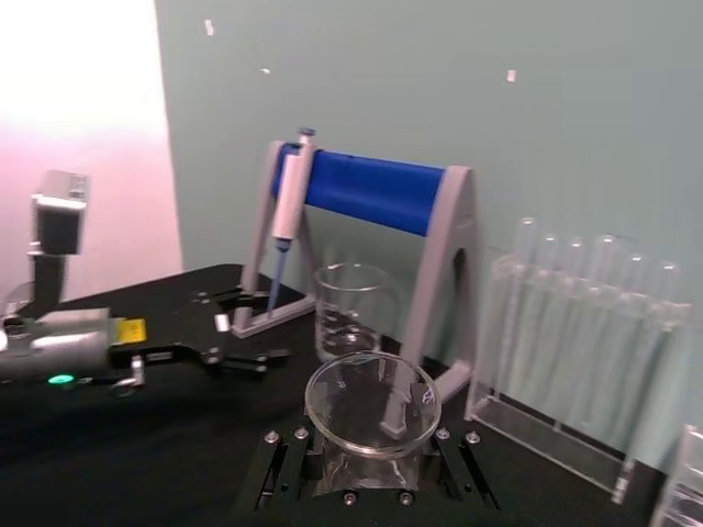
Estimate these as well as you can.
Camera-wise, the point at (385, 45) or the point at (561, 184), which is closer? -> The point at (561, 184), it seems.
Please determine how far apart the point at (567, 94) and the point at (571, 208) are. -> Best guess: 10.7 cm.
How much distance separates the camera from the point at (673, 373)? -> It's 39.7 cm away.
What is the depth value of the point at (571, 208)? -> The point at (571, 208) sits about 42.6 cm away.
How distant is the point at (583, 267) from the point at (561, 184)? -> roughly 9.4 cm
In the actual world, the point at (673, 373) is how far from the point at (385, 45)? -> It comes to 47.7 cm.
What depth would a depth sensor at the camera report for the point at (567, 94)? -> I'd estimate 40.6 cm.
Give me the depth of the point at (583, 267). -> 38.1 cm, roughly.
